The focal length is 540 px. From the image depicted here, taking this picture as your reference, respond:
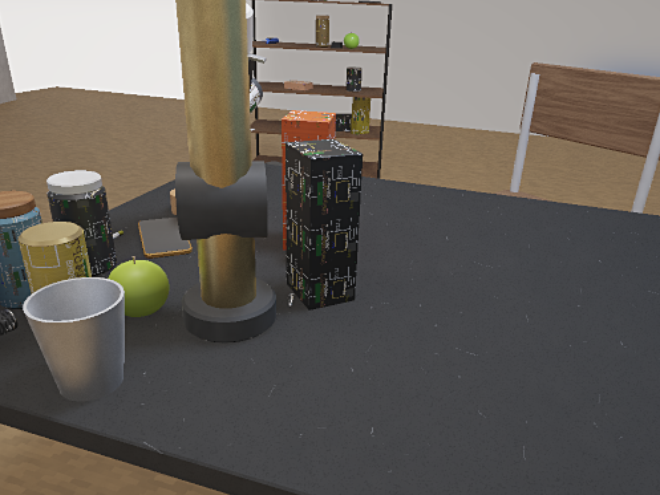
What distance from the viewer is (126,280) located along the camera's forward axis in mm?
649

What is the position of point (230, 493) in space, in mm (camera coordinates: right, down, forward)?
(-88, 217, 472)

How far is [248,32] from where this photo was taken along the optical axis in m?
0.814

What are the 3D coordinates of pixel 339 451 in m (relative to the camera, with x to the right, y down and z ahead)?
(0.009, 0.187, 0.485)

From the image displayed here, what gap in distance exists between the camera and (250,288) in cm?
65.0

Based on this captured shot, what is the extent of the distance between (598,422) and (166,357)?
463mm

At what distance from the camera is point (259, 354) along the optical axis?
0.618 metres

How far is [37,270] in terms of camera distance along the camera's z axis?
0.604 metres

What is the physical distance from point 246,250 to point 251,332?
0.099 m

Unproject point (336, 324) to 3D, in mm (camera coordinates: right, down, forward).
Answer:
(9, 98, 681)

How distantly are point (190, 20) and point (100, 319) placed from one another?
11.49 inches

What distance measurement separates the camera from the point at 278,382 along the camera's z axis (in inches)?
22.56

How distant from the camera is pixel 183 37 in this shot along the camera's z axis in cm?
52.7

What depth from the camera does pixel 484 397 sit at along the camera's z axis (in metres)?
0.558

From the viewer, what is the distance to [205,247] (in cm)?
61.6

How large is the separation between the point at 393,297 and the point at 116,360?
0.369 meters

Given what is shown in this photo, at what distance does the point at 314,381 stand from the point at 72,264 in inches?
11.94
